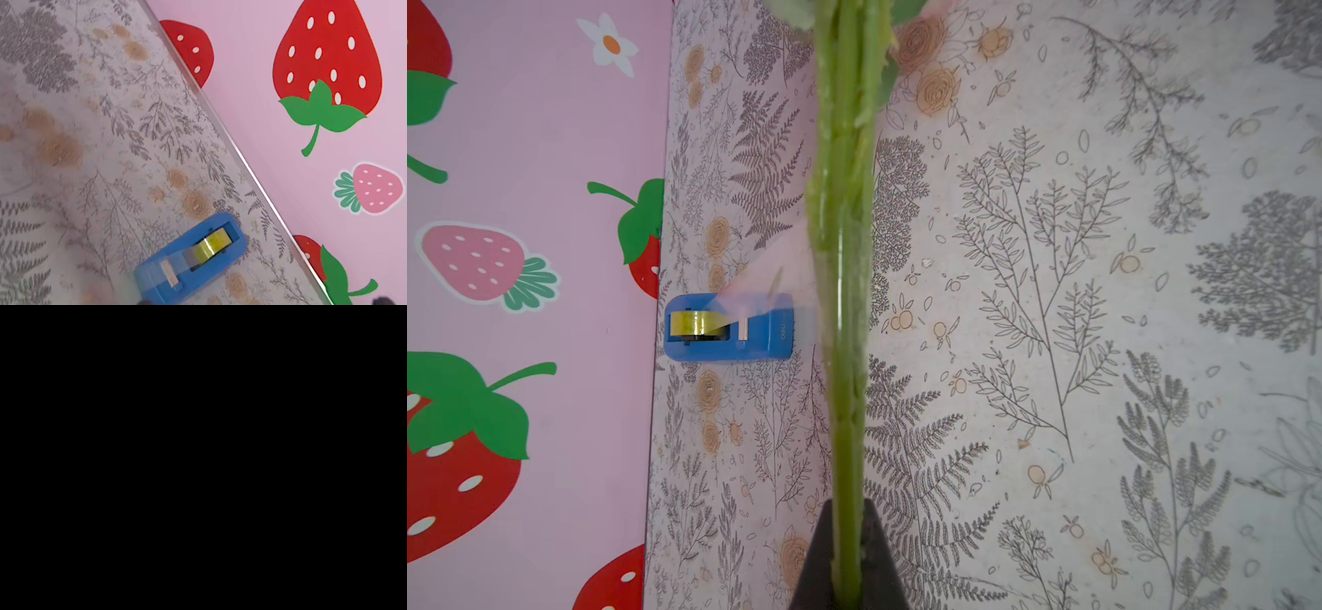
Operator: depth from camera for the blue tape dispenser @ [192, 259]
In centimeters, please. Just the number.
Robot: 39.0
Operator: pixel [241, 110] or pixel [213, 292] nearer to camera
Robot: pixel [213, 292]
Operator: What is the depth value of pixel [294, 263] in centimeters? Just the number.
Robot: 51.4
Operator: Depth comparison between pixel [405, 62] and pixel [239, 194]: which is farther?
Robot: pixel [239, 194]
